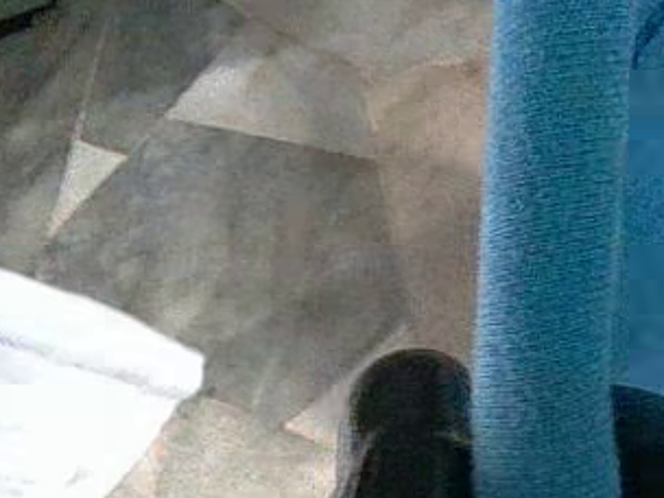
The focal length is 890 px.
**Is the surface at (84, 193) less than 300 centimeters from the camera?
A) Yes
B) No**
A) Yes

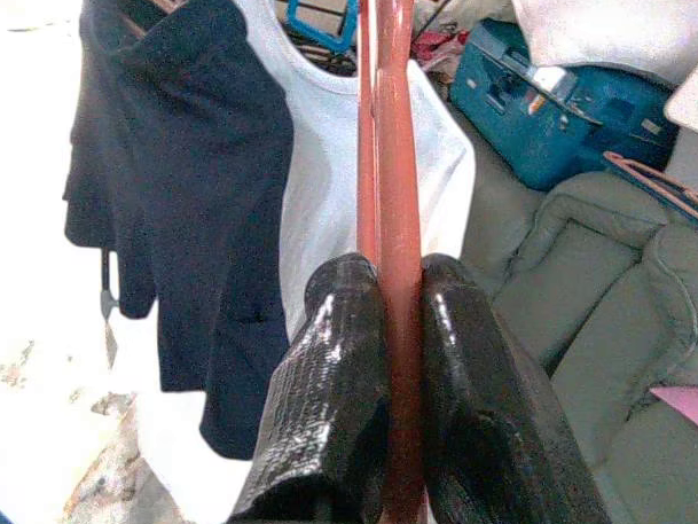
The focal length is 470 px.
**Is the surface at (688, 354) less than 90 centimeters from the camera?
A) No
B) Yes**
B) Yes

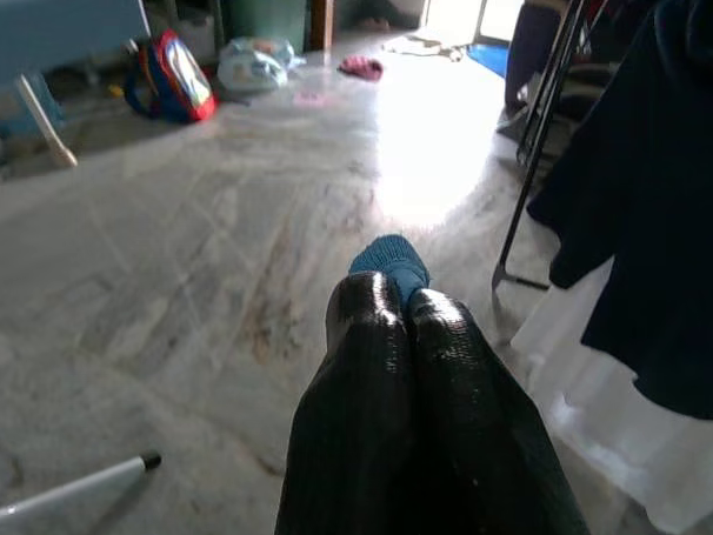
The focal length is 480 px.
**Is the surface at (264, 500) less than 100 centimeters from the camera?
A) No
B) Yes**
B) Yes

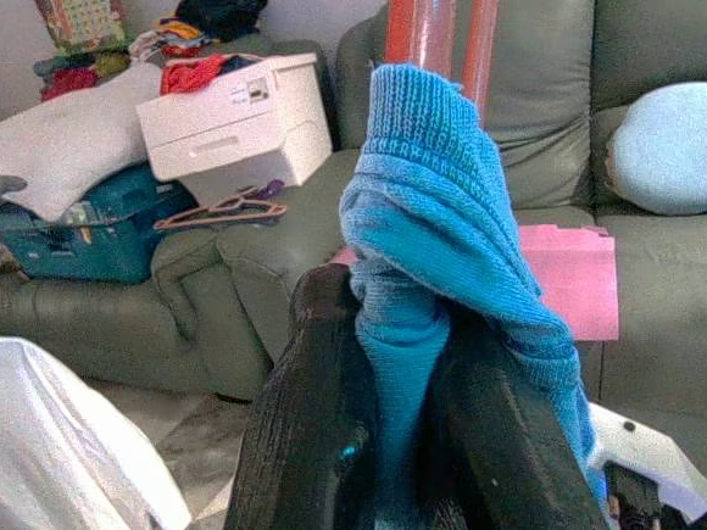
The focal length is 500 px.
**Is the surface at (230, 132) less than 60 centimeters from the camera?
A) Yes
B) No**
B) No

